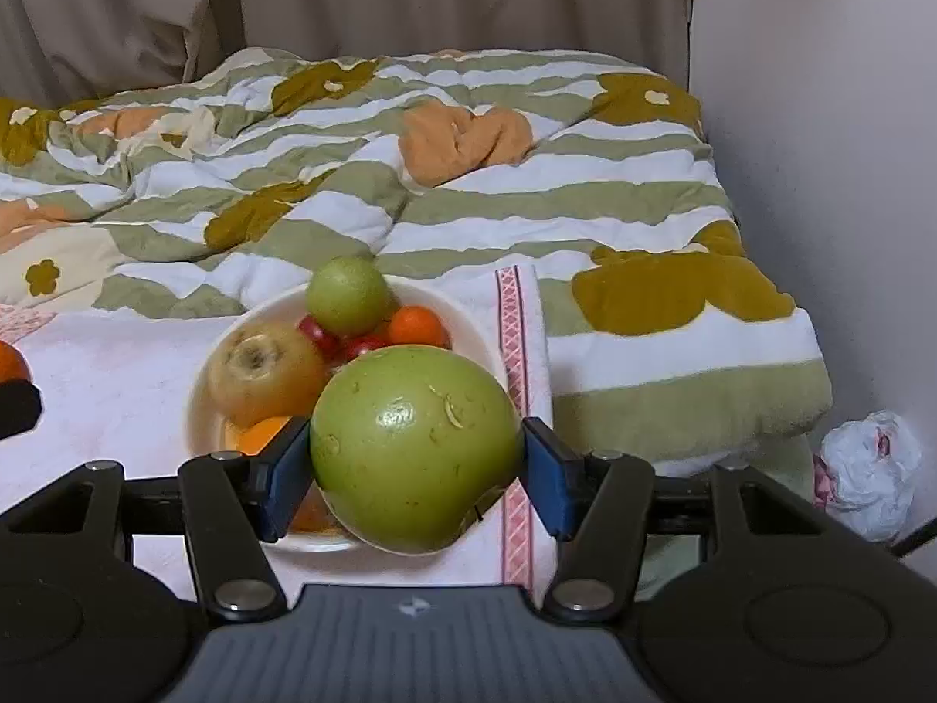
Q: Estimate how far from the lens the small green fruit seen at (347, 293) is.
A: Around 358 mm
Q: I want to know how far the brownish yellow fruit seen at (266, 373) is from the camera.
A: Around 317 mm
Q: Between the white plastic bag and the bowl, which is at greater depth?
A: The white plastic bag
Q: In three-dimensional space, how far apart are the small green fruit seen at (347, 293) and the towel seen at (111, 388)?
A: Around 210 mm
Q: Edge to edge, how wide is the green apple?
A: Around 44 mm
